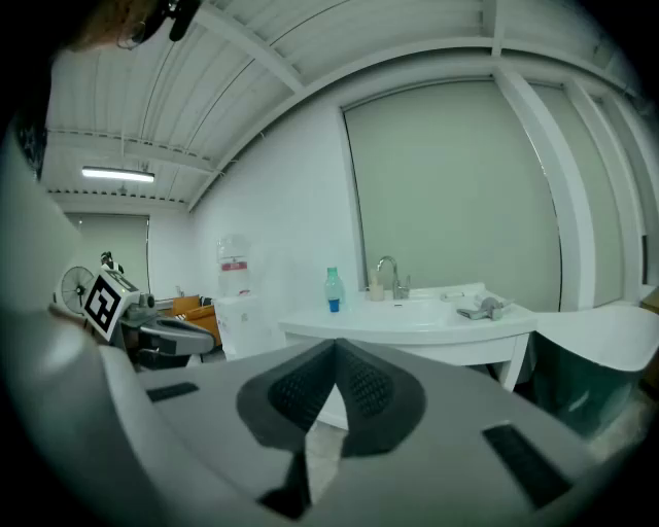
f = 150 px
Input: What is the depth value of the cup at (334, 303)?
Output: approximately 0.82 meters
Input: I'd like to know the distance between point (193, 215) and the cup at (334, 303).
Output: approximately 4.43 meters
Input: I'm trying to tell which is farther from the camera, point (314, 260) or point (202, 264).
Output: point (202, 264)
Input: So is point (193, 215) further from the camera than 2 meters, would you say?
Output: yes
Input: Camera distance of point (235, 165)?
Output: approximately 1.96 meters
